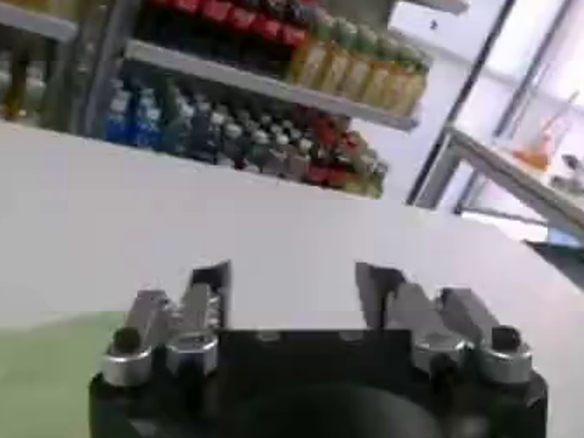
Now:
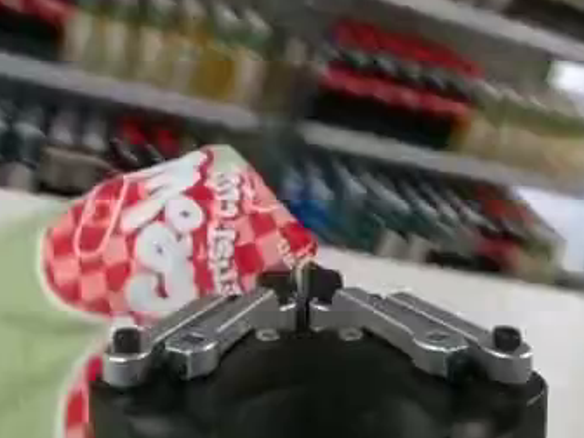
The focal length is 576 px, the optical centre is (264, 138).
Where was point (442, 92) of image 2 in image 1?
[276, 16]
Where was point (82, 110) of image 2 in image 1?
out of view
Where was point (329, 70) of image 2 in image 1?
out of view
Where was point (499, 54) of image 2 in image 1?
out of view
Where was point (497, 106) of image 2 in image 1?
[330, 34]
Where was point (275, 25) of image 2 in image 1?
out of view
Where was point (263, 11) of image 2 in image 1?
out of view
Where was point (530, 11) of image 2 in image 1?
out of view
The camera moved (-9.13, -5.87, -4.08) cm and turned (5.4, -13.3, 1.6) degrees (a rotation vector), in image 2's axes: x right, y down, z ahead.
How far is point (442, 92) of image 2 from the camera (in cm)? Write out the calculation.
Same point in image 1: (276, 16)
Lens distortion: small
Without the rotation = (276, 16) rotated by (-5.4, 13.3, -1.6) degrees = (409, 67)
Parallax in x = 409 − 442 = -33 px
Pixels from centre = 409 − 264 = 145 px
Depth = (focal length × move right − pixels from centre × move ahead) / parallax = (576 × (-9.13) − 145 × (-4.08)) / (-33) = (-5258.88 − (-591.6)) / (-33) = -4667.28 / (-33) = 141.4 cm
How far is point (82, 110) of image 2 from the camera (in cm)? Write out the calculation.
Same point in image 1: out of view, so can't triangulate
Depth ≈ 143.3 cm
